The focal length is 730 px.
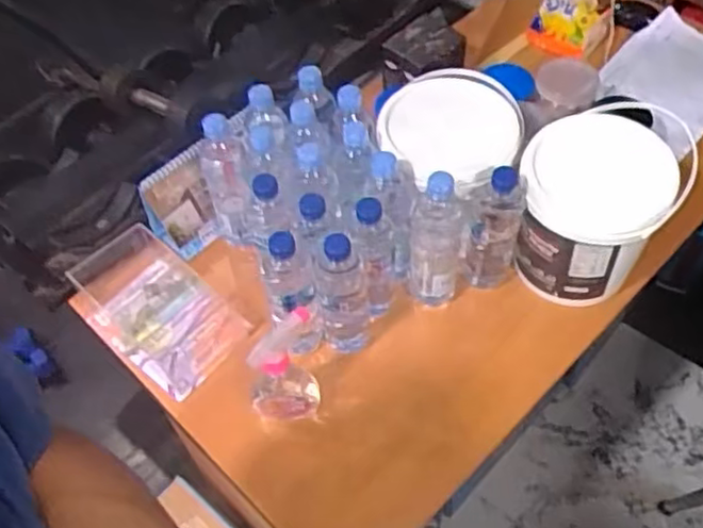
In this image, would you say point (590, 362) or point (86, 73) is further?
point (86, 73)

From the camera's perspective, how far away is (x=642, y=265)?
3.619 feet

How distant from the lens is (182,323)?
1.09m

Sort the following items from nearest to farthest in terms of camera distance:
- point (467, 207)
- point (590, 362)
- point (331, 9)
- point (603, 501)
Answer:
point (467, 207), point (331, 9), point (603, 501), point (590, 362)

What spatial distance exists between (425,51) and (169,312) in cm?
60.6

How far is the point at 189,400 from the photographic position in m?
1.02

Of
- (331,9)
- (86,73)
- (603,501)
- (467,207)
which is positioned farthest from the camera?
(86,73)

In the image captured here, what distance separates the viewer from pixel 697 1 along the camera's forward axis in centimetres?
158.2

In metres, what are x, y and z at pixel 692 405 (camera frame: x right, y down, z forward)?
(0.881, 0.364, 1.871)

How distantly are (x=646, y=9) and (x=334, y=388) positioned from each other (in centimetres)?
103.5

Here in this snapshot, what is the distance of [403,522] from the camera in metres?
0.90

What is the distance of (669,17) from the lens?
1.44 meters

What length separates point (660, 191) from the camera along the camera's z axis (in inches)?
36.11

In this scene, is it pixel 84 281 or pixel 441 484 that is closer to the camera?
pixel 441 484

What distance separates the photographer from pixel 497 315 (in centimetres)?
107.8

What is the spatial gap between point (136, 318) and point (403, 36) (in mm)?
650

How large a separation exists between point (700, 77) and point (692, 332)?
105.9cm

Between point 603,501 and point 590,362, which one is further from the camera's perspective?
point 590,362

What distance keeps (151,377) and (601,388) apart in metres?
1.29

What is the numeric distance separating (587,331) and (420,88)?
1.424ft

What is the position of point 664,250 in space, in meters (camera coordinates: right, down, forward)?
(0.482, -0.021, 1.119)

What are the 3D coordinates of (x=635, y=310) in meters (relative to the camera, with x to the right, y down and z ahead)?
(0.886, 0.145, 2.264)

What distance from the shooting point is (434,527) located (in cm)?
145.7
